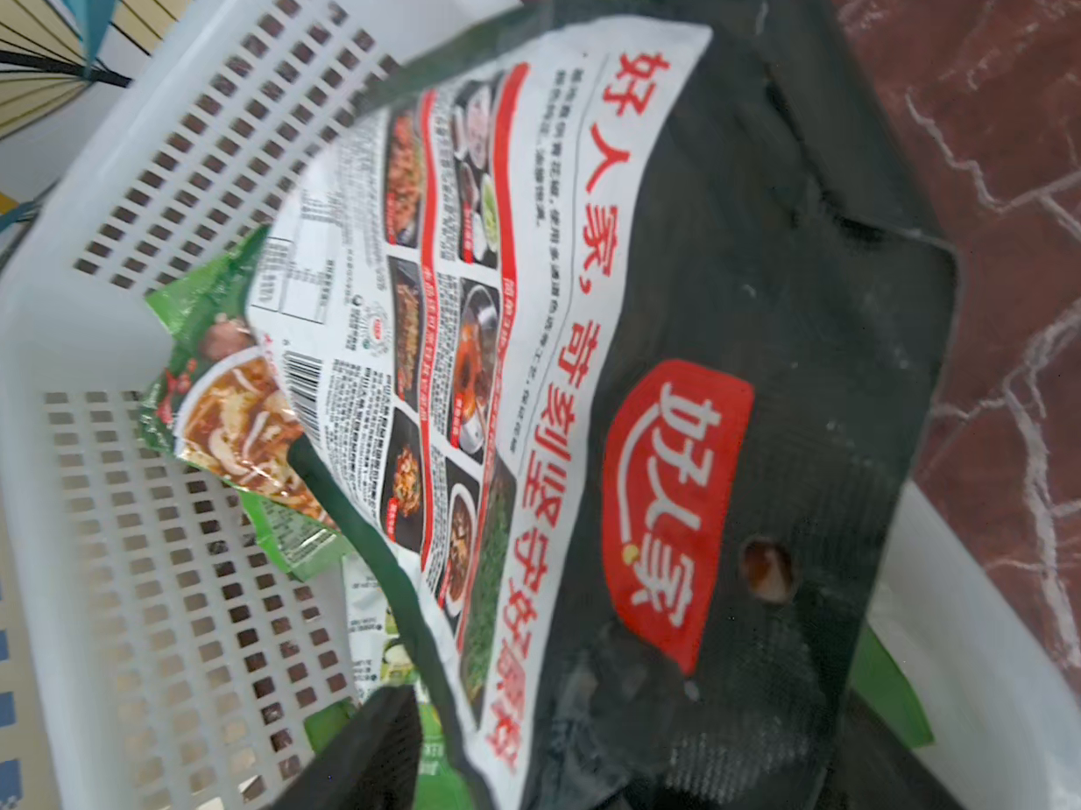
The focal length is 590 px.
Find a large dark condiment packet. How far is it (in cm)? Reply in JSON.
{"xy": [776, 99], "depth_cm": 8.8}
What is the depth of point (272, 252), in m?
0.232
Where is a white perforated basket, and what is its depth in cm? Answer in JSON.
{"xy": [187, 650], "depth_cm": 23.6}
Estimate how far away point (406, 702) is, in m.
0.094
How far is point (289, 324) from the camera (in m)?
0.223
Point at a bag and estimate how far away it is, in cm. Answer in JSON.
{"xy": [601, 304], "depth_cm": 10.7}
